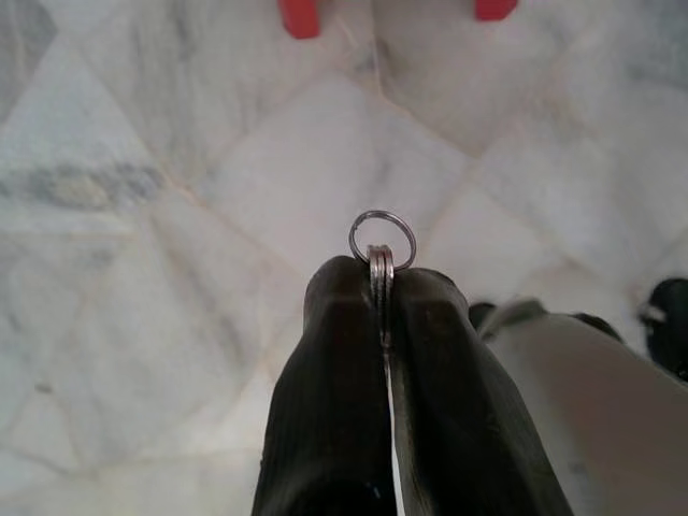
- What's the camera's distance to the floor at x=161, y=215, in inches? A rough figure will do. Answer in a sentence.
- The camera sees the floor at x=161, y=215 at a depth of 28 inches.
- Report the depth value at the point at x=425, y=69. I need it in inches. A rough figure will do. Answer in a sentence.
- The point at x=425, y=69 sits 25 inches from the camera.
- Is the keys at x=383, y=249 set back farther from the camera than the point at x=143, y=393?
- no
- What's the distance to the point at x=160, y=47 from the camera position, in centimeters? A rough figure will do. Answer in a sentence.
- From the viewpoint of this photo, the point at x=160, y=47 is 71 centimeters away.
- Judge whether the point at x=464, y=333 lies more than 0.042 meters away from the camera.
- yes
